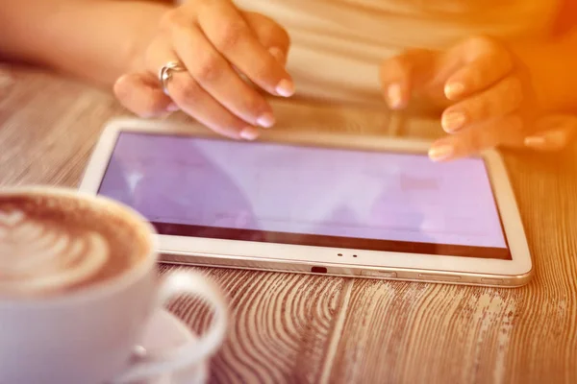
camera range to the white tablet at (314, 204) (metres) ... 0.497
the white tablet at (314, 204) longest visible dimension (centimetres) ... 23.8
